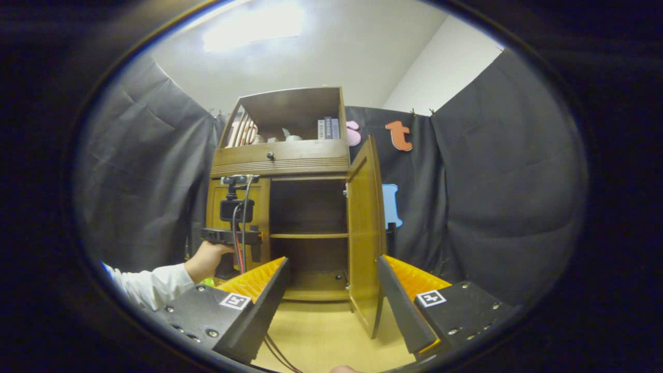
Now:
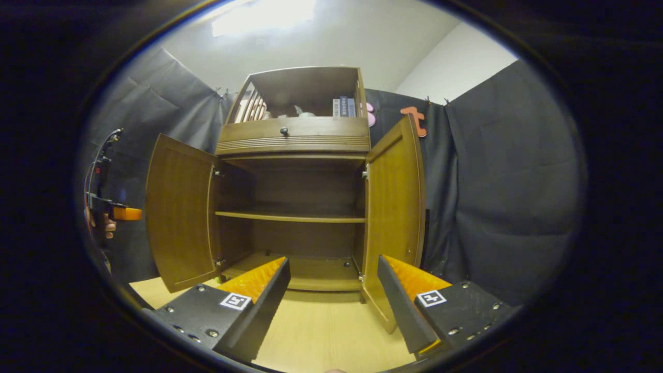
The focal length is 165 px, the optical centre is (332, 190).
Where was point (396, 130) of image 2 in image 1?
[362, 151]
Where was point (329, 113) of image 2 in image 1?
[315, 134]
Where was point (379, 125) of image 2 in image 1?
[364, 142]
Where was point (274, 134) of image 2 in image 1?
[262, 159]
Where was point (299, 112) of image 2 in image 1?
[287, 134]
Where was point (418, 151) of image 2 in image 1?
[378, 170]
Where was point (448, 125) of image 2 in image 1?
[434, 135]
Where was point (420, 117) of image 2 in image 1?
[405, 131]
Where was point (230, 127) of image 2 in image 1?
[223, 152]
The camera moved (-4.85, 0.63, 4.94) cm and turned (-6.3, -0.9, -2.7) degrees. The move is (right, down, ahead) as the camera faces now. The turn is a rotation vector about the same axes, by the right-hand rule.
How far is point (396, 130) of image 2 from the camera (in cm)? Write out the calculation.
Match in image 1: (362, 151)
Lens distortion: too large to triangulate
Estimated depth ≈ 29.8 cm
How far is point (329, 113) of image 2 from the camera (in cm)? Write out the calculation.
Match in image 1: (315, 134)
Lens distortion: too large to triangulate
Estimated depth ≈ 94.8 cm
